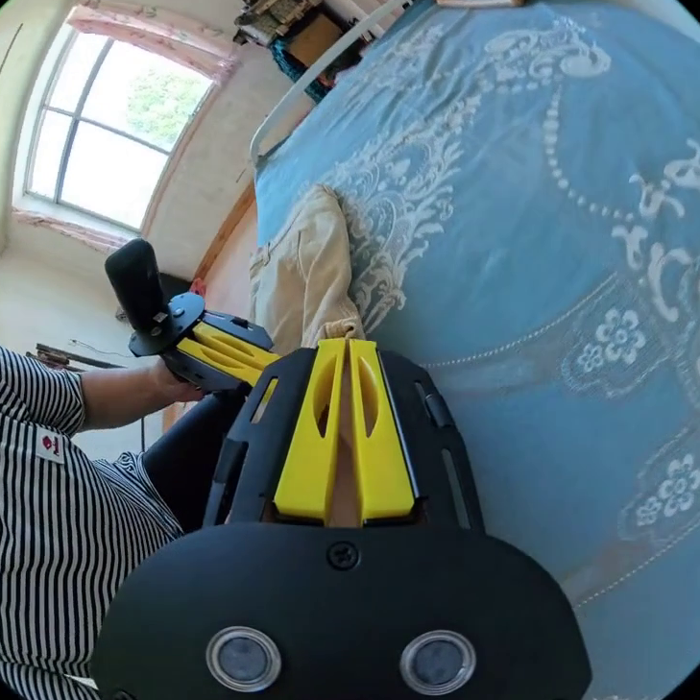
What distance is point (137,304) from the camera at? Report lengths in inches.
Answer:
7.7 in
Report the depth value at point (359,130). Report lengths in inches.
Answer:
15.4 in
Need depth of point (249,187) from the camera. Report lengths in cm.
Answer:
246.0 cm
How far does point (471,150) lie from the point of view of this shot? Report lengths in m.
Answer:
0.227 m
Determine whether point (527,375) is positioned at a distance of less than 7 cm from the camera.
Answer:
no
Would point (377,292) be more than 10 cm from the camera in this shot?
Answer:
yes
